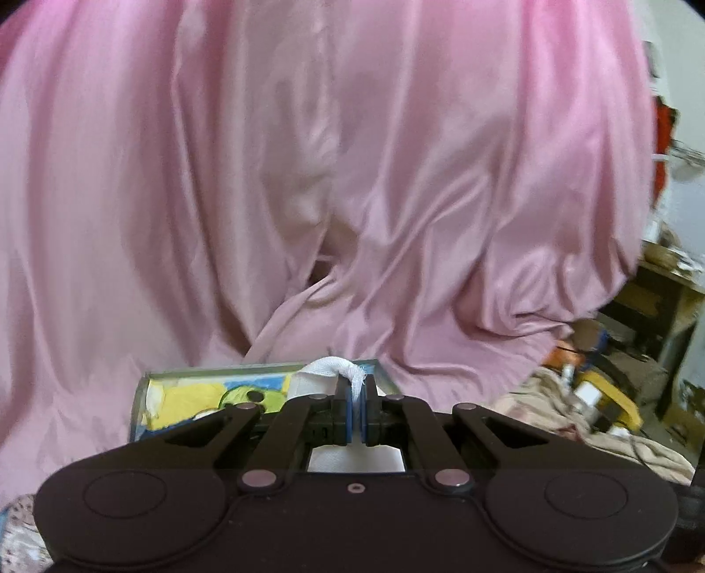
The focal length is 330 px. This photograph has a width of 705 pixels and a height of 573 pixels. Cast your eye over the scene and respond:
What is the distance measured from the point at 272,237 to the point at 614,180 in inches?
26.53

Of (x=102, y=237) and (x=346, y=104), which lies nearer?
(x=102, y=237)

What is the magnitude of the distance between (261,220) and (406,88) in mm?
321

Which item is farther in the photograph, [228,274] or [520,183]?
[520,183]

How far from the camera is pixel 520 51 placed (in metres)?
0.40

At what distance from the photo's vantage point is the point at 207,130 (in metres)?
0.35

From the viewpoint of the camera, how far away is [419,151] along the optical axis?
0.48 meters

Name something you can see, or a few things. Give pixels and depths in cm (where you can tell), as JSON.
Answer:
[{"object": "painted box", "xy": [212, 392], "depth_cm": 42.1}, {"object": "pink satin drape", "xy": [309, 176], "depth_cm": 38.9}, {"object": "white cloth", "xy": [328, 368]}]

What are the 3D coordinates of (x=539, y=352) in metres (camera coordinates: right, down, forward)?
(0.359, 0.096, 0.578)

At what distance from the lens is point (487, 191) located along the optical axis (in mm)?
508

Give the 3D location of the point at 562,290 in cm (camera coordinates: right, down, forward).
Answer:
(42.4, -2.8, 59.1)

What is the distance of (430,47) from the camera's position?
0.41 metres

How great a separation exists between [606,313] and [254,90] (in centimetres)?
91.4

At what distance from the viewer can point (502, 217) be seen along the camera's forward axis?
531mm

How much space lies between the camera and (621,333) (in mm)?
639

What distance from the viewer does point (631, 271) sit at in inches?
21.87

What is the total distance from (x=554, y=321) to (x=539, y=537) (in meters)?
0.68
